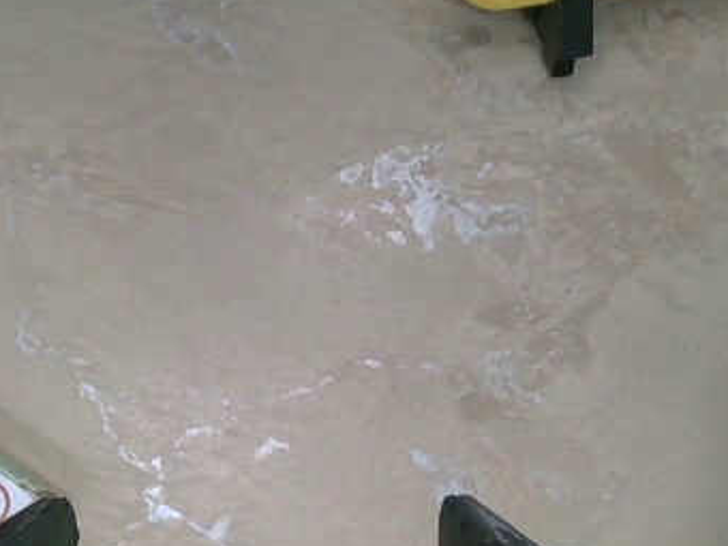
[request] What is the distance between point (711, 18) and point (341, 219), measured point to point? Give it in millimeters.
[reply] 181 millimeters
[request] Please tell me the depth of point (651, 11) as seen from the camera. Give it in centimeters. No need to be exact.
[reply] 38 centimeters
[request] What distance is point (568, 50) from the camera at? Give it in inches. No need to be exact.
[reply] 13 inches
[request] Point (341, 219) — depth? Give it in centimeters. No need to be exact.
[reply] 34 centimeters
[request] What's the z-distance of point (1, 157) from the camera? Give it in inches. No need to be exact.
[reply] 14 inches
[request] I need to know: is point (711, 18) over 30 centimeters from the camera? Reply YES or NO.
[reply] YES
